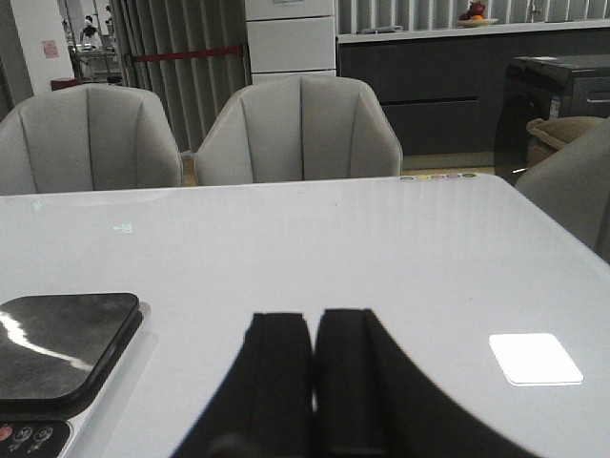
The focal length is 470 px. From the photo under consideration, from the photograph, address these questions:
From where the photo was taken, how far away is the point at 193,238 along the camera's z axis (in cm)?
67.8

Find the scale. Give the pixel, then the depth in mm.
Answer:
(61, 339), 395 mm

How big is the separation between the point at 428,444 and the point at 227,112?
3.674 feet

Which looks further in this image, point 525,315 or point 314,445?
point 525,315

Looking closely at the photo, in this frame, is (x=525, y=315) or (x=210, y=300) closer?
(x=525, y=315)

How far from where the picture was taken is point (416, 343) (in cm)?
42.8

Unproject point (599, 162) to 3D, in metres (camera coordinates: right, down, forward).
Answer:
(0.449, -0.083, 0.716)

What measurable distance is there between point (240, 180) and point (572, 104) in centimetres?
122.1

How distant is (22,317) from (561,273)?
0.552 m

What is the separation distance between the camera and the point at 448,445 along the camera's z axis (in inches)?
2.66

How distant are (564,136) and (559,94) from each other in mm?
266

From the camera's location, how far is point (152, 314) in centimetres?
49.3

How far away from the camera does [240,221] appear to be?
0.726m

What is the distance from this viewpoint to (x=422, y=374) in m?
0.089

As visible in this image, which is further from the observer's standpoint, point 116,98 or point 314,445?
point 116,98

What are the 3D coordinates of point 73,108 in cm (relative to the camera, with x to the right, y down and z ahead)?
(-56.5, -27.1, 117.2)

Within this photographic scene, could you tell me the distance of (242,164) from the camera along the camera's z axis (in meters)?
1.144

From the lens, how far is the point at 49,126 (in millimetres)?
1152
